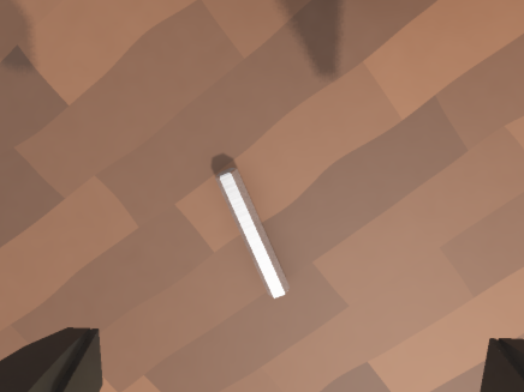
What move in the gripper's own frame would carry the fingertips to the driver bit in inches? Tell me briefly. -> Looks like 0.4 inches left, 0.0 inches up and 3.0 inches forward.
